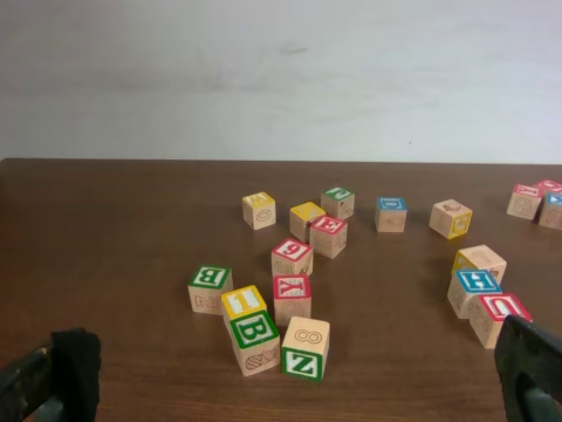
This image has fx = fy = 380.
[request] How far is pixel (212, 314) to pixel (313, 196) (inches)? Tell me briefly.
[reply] Around 9.4 inches, point to point.
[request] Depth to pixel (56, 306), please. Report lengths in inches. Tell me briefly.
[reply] Looks like 13.7 inches.
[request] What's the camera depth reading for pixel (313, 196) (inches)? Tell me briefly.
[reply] Roughly 20.5 inches.
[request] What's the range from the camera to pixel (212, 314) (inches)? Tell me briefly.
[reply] Depth: 13.2 inches.
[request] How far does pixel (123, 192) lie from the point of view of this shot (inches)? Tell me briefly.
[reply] Close to 21.5 inches.
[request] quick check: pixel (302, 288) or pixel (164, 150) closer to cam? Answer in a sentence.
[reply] Pixel (302, 288) is closest.
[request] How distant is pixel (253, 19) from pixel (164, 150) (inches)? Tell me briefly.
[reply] Close to 10.0 inches.
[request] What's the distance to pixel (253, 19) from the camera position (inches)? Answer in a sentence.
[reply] The camera is 20.7 inches from pixel (253, 19).
